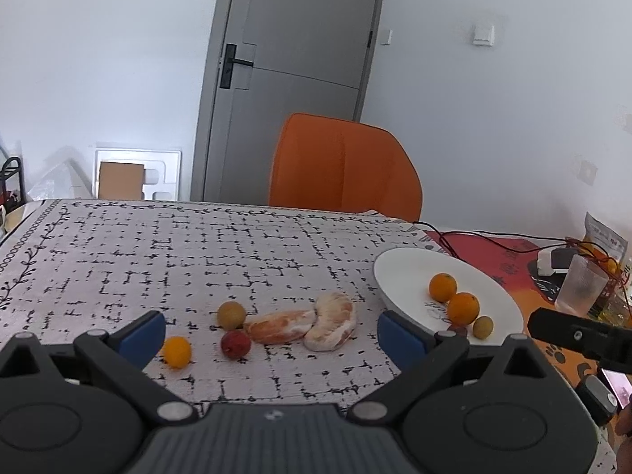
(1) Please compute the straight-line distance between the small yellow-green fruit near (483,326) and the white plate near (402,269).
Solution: 0.133 meters.
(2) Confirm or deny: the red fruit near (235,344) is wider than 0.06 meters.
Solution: No.
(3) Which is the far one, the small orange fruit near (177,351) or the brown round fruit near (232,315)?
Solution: The brown round fruit.
